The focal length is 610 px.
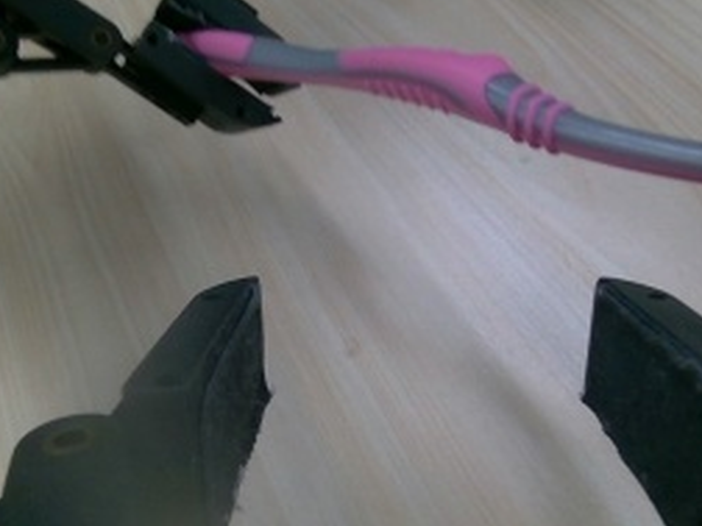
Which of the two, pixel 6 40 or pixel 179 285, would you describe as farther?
pixel 179 285

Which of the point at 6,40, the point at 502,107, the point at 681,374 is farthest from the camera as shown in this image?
the point at 6,40

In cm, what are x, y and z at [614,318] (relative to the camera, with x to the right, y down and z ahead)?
(4.1, 0.9, 9.2)

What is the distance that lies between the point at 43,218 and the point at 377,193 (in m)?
0.15

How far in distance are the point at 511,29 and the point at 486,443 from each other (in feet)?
0.51

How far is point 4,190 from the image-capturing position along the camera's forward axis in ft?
0.94

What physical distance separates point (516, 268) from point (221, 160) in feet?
0.42

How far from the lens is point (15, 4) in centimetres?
13.7

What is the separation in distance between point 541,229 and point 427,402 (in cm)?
6.5

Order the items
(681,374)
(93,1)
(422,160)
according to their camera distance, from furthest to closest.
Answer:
(93,1) → (422,160) → (681,374)

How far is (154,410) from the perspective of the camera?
2.71 inches

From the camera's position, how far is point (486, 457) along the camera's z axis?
0.547 ft

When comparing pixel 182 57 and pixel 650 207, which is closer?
pixel 182 57

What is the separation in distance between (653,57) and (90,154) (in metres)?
0.23

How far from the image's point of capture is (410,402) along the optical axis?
18.0 centimetres

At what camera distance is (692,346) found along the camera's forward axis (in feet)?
0.24

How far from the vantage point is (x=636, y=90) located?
20.1 centimetres

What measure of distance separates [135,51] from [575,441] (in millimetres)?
151

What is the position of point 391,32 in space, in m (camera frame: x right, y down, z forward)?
(0.017, -0.094, 0.248)

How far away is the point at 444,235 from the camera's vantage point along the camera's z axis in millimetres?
201

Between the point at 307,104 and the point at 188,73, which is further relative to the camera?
the point at 307,104

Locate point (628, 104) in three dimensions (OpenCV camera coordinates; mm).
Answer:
(93, -53, 200)

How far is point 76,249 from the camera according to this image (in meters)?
0.25
